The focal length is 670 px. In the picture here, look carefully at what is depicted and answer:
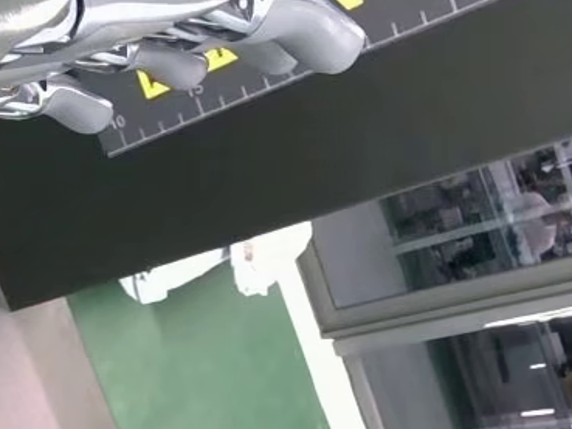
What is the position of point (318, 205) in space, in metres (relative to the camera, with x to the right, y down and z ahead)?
(0.011, -0.003, 0.247)

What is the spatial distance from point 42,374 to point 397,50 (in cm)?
22.0

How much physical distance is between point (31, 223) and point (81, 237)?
0.027 m

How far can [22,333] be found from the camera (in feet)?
1.015

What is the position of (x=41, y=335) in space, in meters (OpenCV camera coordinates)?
(-0.124, 0.061, 0.322)

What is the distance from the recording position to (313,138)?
0.242 meters

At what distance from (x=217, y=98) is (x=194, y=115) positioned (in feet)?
0.038

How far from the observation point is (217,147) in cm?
25.4

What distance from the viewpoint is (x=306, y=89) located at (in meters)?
0.239

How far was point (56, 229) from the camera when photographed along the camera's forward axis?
28.6 centimetres

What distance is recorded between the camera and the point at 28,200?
287mm

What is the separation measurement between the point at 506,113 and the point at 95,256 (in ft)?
0.551

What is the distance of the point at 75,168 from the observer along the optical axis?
0.276 metres

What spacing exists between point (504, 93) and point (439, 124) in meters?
0.021

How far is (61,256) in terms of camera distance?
28.8cm

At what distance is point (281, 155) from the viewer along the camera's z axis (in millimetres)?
247

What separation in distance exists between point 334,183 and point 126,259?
0.095 meters

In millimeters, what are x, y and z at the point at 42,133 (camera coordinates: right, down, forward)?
(-105, -35, 277)
